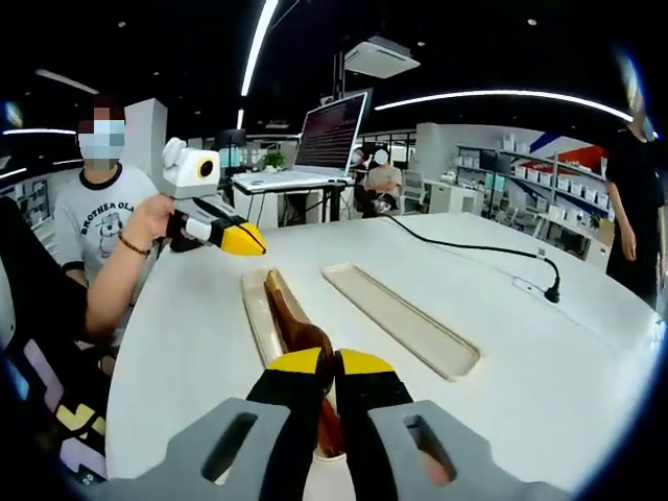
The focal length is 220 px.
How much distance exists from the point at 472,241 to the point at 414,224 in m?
0.18

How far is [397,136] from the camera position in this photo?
5181 millimetres

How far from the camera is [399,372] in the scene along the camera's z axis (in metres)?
0.16

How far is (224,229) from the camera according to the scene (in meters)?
0.22

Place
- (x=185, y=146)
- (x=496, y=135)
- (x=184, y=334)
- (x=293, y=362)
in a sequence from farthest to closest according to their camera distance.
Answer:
(x=496, y=135), (x=185, y=146), (x=184, y=334), (x=293, y=362)

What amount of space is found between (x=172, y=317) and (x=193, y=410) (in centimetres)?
13.3

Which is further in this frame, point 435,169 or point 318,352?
point 435,169

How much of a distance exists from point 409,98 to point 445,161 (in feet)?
5.96

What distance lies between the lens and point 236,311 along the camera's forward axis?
233 mm

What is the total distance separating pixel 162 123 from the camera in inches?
127.32

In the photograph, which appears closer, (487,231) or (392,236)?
(392,236)

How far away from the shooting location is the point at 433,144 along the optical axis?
15.267ft

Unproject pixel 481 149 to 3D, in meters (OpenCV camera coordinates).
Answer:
(3.362, -2.250, 3.718)

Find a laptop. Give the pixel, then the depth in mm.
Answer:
[334, 130], 570 mm

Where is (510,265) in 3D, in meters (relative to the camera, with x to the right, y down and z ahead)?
(0.397, 0.034, 0.369)

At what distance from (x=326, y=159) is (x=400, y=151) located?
18.184 feet

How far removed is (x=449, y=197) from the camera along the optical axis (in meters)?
2.78

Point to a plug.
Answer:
(553, 292)

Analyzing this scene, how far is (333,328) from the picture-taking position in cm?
21.9

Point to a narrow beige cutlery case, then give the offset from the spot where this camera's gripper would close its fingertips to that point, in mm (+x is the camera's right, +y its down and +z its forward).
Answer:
[254, 313], offset (-98, 16, 103)
